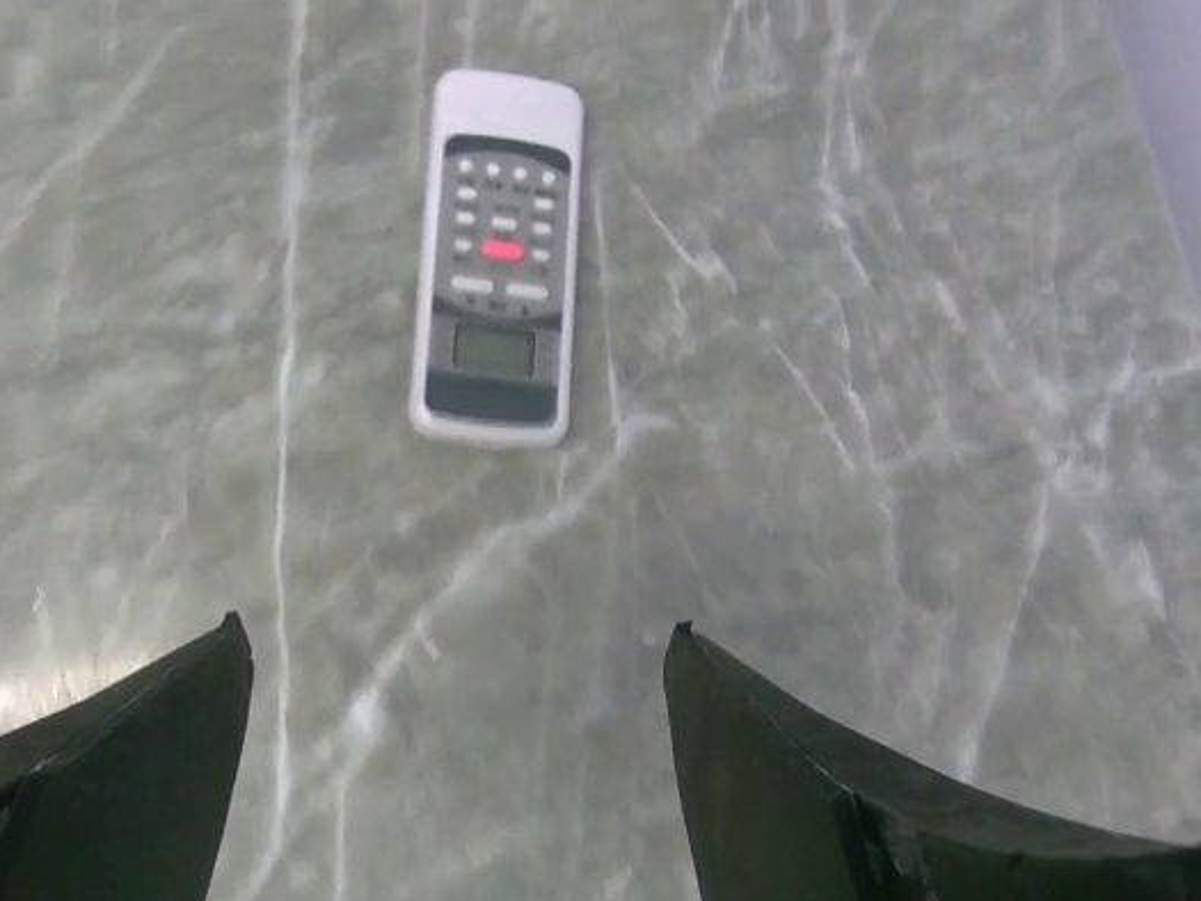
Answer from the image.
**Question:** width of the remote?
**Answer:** about 5.3 cm

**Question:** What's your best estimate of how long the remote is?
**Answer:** about 13.4 cm

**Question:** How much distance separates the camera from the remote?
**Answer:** about 31.0 cm

